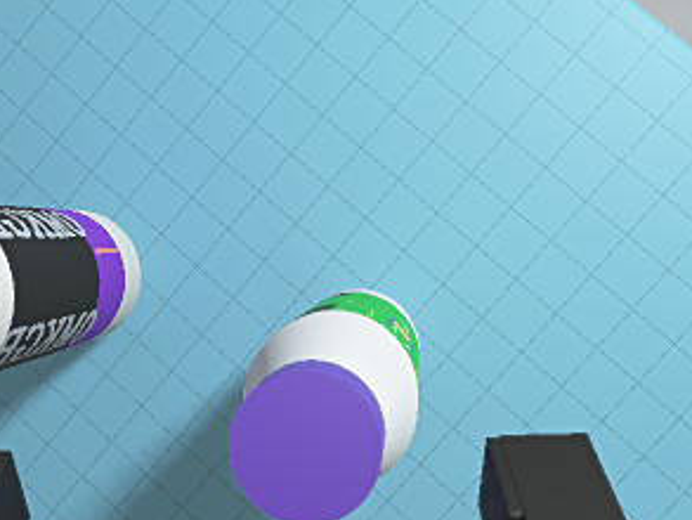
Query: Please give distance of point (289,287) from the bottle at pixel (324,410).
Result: I get 5.1 inches.
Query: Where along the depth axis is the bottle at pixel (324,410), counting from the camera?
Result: Its depth is about 5.8 inches.
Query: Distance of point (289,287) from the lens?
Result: Point (289,287) sits about 10.8 inches away.
